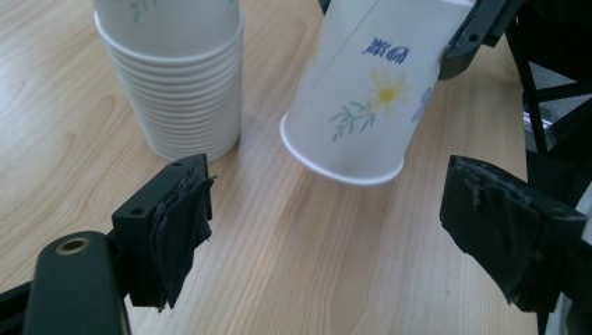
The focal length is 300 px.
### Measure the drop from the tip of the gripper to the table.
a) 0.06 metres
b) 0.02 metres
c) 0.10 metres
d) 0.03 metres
c)

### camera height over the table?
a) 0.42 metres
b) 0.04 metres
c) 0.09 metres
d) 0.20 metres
d)

